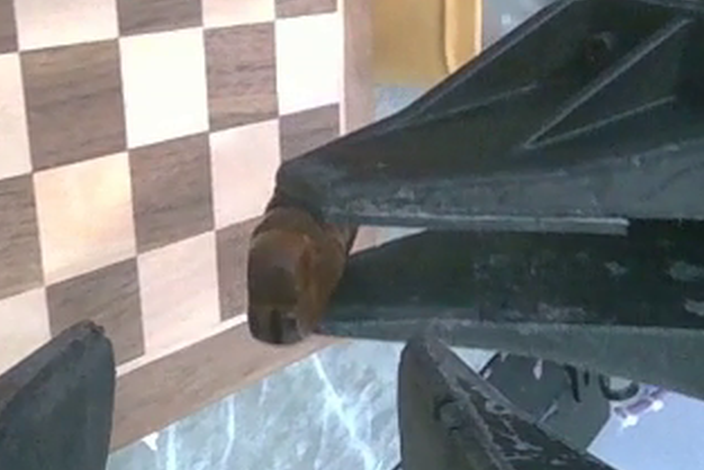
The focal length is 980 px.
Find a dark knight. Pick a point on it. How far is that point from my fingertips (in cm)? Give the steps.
Where the fingertips would meet: pixel (252, 338), depth ~ 14.9 cm
Dark knight: pixel (295, 277), depth ~ 14.6 cm
Ahead = object depth - fingertip depth = 14.6 - 14.9 = -0.3 cm
Right of the fingertips ~ 0.7 cm
Down from the fingertips ~ -0.9 cm
Total distance = sqrt(ahead**2 + right**2 + down**2) = sqrt((-0.3)**2 + 0.7**2 + (-0.9)**2) = 1.2 cm
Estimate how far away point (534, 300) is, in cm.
16.5
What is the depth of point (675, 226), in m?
0.180
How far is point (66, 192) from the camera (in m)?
0.249
